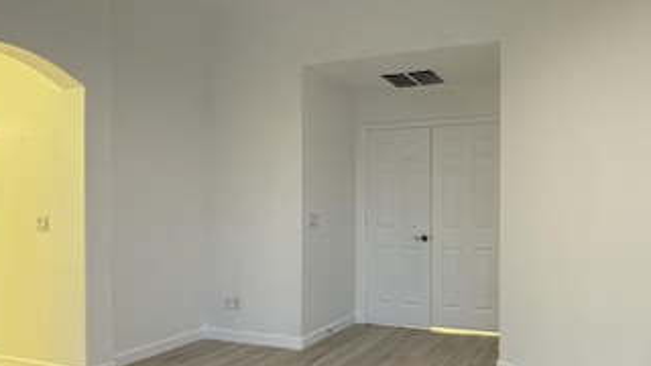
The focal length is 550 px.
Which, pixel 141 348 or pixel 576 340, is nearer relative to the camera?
pixel 576 340

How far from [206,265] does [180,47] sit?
194 cm

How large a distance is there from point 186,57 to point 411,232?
2.71m

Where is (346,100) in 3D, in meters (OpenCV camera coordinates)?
(0.24, -0.82, 5.66)

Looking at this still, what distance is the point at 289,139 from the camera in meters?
4.83

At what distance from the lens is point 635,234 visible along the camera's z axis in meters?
2.75

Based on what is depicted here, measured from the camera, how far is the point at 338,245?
17.9 ft

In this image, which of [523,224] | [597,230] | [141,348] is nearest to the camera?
[597,230]

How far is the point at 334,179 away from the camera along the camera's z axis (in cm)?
537

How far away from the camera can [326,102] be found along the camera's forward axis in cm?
524

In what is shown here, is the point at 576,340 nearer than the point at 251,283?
Yes

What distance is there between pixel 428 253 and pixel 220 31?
114 inches

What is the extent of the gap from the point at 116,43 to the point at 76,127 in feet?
2.57

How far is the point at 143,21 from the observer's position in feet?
15.0

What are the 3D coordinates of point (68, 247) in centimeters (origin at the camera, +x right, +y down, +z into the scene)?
(-177, 46, 392)

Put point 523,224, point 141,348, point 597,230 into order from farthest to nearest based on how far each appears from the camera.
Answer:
point 141,348
point 523,224
point 597,230

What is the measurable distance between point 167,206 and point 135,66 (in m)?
1.15

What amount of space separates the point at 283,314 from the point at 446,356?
144 cm

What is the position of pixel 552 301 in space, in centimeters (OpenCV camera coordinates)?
(145, 76, 337)

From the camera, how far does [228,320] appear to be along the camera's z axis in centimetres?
503

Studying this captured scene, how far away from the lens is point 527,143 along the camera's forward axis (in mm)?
3651

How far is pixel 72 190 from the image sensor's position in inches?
154

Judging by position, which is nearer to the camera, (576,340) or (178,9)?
(576,340)
